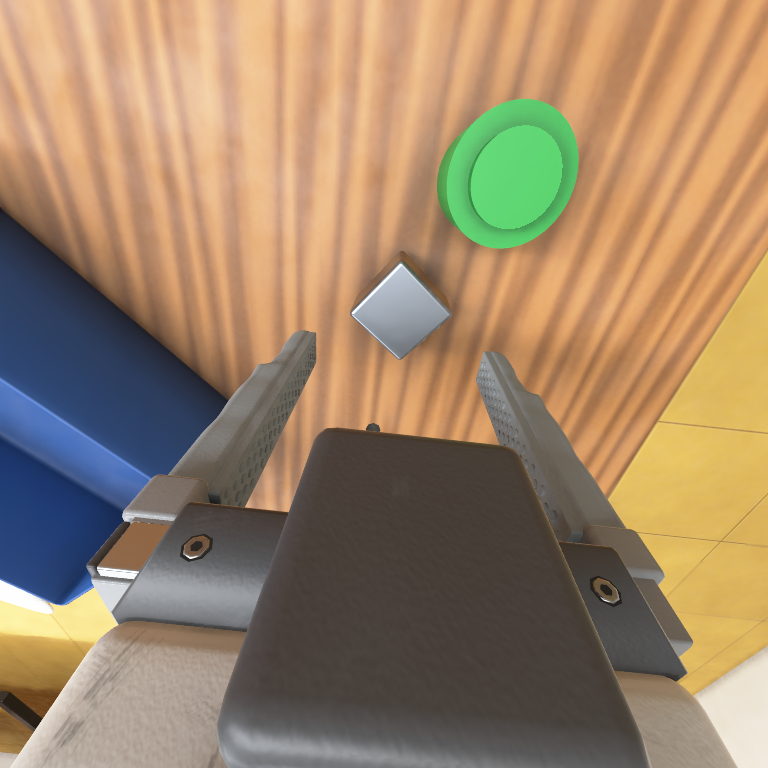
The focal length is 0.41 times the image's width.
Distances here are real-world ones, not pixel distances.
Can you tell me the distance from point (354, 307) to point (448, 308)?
5.9 cm

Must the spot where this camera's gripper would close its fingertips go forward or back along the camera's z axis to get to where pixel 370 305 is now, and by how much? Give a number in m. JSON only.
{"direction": "forward", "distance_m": 0.043}

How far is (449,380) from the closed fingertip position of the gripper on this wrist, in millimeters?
121

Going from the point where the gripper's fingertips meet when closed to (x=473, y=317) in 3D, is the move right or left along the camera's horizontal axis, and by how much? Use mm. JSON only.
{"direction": "right", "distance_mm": 59}

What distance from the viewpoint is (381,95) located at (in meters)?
0.188

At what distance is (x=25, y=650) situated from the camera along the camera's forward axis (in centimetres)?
253.6

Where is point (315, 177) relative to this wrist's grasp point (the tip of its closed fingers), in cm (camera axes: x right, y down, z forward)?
(-5.0, -11.5, 4.2)

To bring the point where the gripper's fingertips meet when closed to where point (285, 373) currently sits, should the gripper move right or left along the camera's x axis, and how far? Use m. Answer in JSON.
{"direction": "left", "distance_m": 0.044}

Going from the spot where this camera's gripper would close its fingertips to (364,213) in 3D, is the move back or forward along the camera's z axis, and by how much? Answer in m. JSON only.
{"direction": "forward", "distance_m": 0.051}

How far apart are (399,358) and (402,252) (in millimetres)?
69

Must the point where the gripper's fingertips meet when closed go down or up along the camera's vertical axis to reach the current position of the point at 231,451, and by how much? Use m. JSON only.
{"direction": "down", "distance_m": 0.031}

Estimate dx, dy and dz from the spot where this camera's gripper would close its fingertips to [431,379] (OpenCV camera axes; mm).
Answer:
(32, 10, 111)

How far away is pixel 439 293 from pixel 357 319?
5.7cm

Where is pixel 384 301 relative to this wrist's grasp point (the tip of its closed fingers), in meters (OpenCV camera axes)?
(-0.007, -0.038, 0.041)

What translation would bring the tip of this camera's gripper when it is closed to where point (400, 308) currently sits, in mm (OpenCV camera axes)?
(3, -34, 43)

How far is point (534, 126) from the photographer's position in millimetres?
142

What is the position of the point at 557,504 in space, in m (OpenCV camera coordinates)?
(0.044, 0.030, 0.085)

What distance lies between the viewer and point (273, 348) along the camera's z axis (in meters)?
0.272

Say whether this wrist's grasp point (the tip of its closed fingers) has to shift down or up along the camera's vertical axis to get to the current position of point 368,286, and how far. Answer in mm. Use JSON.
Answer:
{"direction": "up", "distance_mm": 52}

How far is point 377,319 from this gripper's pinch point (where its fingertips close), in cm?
5.6
